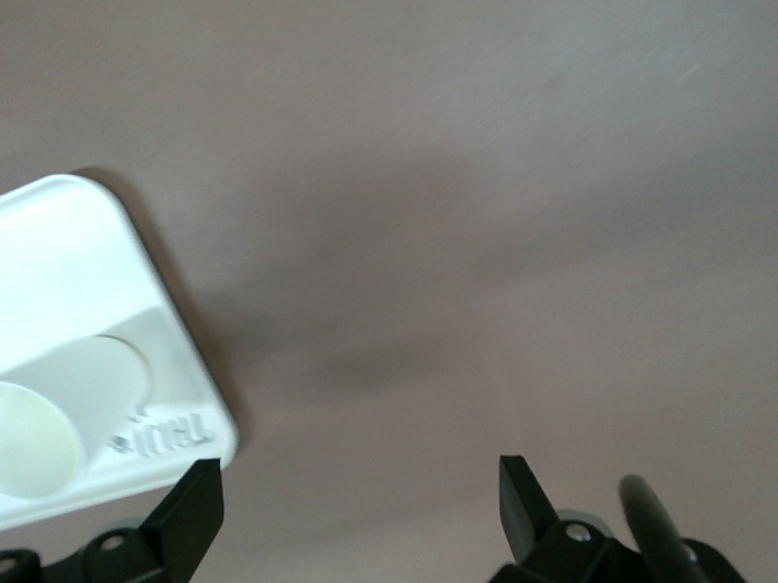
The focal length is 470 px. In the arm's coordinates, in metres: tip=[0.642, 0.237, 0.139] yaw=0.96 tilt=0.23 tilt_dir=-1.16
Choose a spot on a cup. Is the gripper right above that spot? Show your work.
Cup: pixel (74, 395)
Where the gripper would land: (399, 319)
Gap right in the picture ≈ -0.168 m
Gap up in the picture ≈ -0.020 m
Picture right, in the arm's axes = (cos(yaw), sin(yaw)) = (cos(0.96), sin(0.96)) = (0.574, 0.819)
Picture up, in the arm's axes = (-sin(yaw), cos(yaw)) = (-0.819, 0.574)
Move = gap right · picture right + gap up · picture up = -0.168 · (0.574, 0.819) + (-0.020) · (-0.819, 0.574) = (-0.080, -0.149) m
New position = tip + move = (0.642, 0.237) + (-0.080, -0.149) = (0.562, 0.088) m
Length of the move = √((-0.080)² + (-0.149)²) = 0.169 m
Lined up (within 0.02 m)? 0.169 ≥ 0.02, so no
